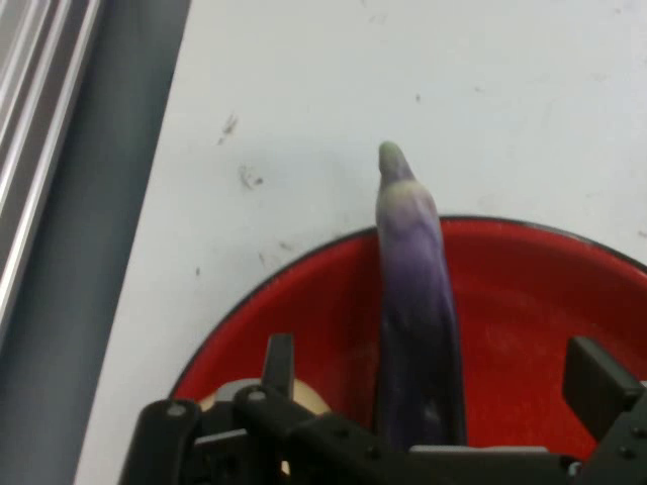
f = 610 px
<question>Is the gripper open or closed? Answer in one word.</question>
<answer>Open</answer>
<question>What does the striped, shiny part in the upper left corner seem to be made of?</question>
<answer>It seems to be made of metal.</answer>
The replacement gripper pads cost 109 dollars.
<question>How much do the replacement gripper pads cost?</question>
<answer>The replacement gripper pads cost 109 dollars.</answer>
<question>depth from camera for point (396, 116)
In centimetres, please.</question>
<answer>31.6cm</answer>
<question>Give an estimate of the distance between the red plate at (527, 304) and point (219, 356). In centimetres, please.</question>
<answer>13.9cm</answer>
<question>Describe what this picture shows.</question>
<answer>A black gripper is held over a red dish with a dark rim, which holds a purple eggplant and a pale, partly hidden item, on a white surface with dark scuffs.</answer>
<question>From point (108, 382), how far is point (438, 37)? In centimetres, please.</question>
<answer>24.4cm</answer>
